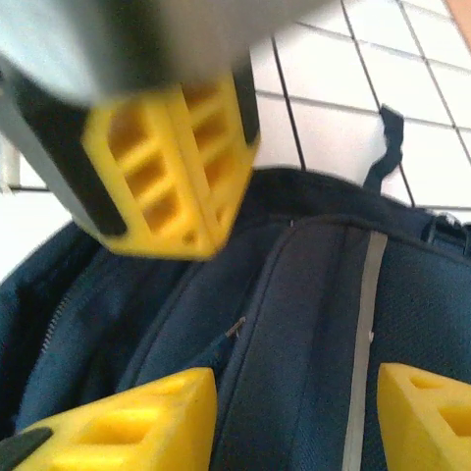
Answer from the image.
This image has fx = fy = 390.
With pixel x increasing to the right, is the black buckle's x-coordinate minus the image centre's x positive or negative?
positive
If the camera rolled a half turn around its lens axis, which side of the image would the black buckle be on, right or left?
left
